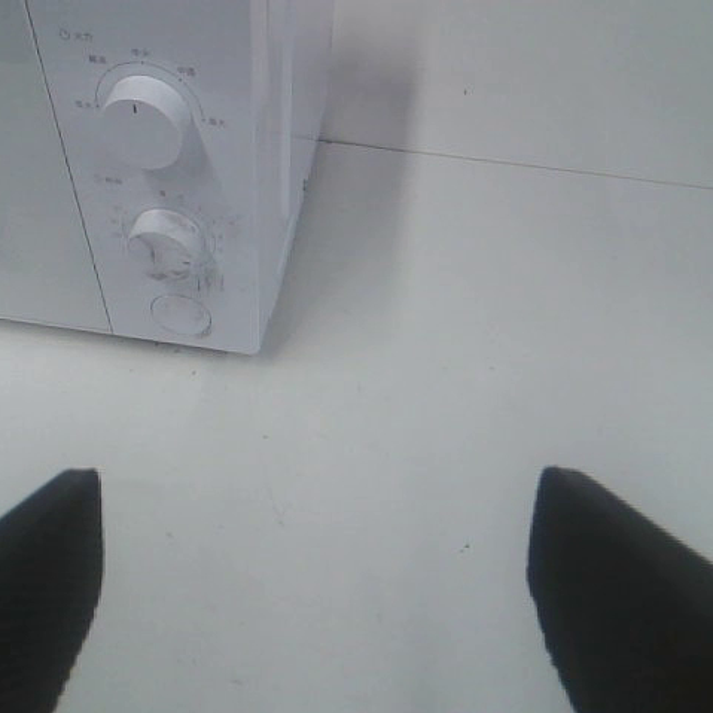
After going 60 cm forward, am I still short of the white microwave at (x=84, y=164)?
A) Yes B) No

B) No

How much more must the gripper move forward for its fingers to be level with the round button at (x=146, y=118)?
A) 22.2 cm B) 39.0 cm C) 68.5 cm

A) 22.2 cm

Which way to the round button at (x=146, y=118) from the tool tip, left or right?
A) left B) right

A) left

